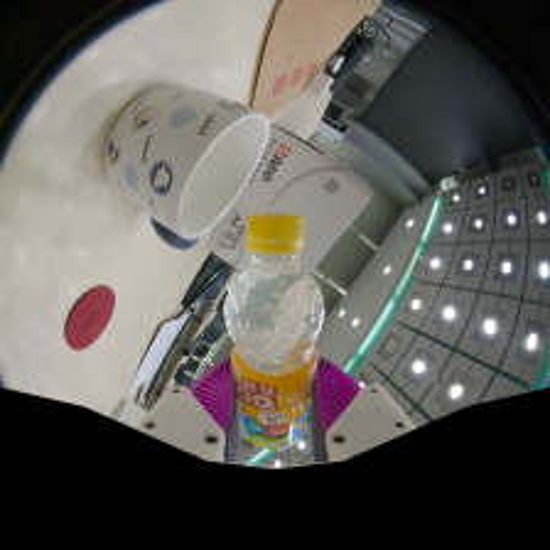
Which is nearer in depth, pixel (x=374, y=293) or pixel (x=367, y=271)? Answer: Pixel (x=374, y=293).
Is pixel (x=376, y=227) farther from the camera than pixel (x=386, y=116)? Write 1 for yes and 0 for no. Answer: 1
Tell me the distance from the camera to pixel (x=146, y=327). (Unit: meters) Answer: 0.38 m.
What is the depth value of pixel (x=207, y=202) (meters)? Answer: 0.16 m.
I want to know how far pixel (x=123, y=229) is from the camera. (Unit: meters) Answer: 0.16 m.
